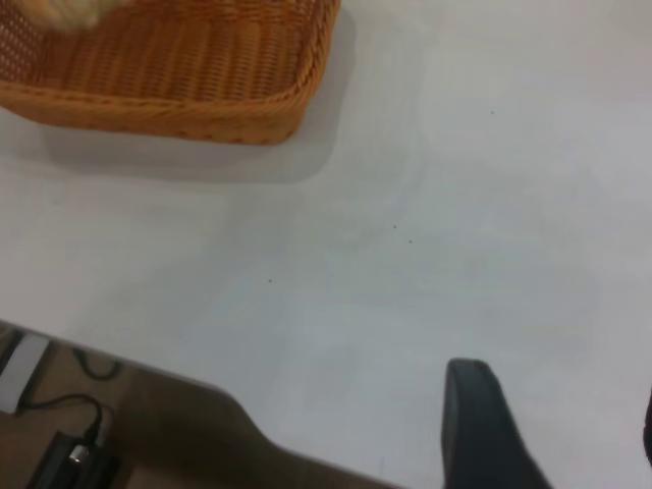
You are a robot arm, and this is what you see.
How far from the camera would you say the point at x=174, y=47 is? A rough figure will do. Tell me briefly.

55 cm.

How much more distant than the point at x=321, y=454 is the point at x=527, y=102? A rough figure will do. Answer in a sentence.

It's 11 cm farther away.

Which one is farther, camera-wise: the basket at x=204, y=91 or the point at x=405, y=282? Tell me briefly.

The basket at x=204, y=91, I'd say.

